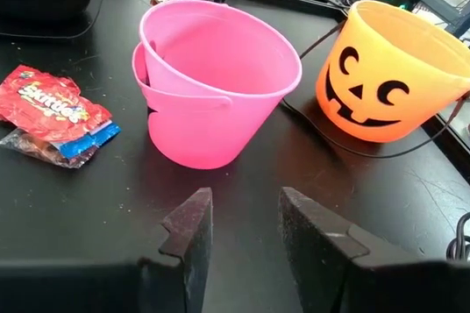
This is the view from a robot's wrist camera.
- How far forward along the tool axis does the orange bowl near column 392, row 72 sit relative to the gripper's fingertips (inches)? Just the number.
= 9.0
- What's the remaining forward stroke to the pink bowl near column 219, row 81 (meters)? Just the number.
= 0.252
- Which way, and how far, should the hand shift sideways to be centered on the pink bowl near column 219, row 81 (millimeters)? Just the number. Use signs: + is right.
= -13
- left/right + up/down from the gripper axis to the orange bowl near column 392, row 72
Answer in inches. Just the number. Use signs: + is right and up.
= (7.0, 1.2)
